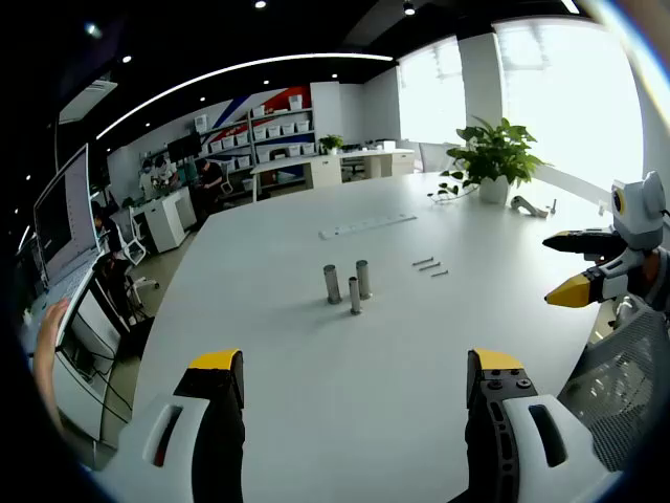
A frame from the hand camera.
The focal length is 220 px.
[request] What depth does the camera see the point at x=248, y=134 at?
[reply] 413.7 cm
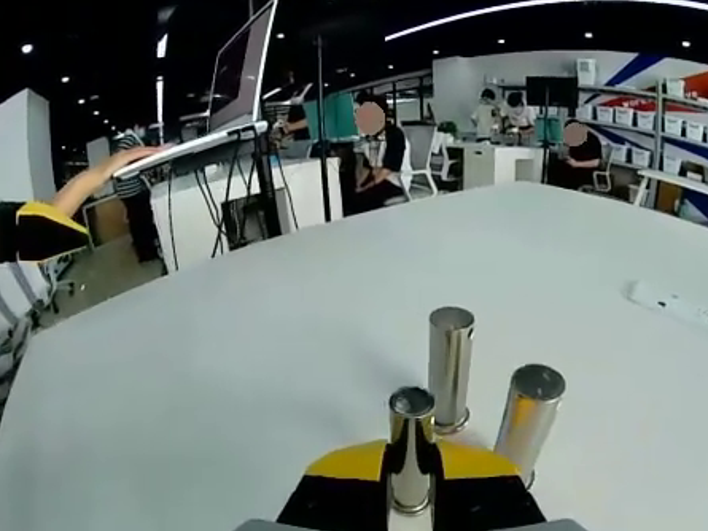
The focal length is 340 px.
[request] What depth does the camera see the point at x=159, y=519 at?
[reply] 10.7 cm
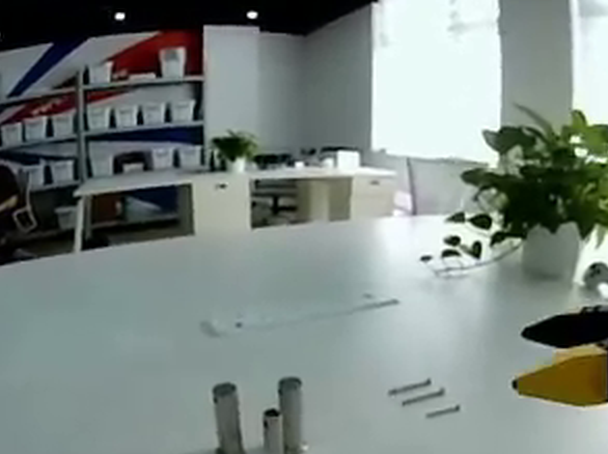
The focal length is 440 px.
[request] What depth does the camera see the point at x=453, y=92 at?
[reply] 348.1 cm
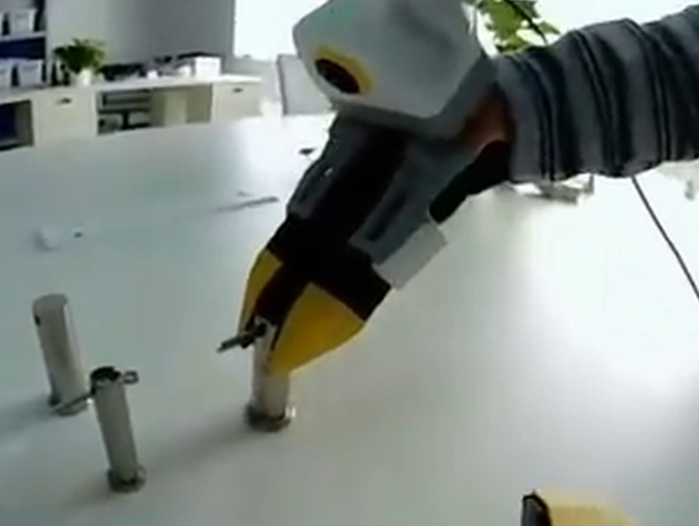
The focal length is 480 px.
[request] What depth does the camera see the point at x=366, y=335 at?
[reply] 34.0 cm
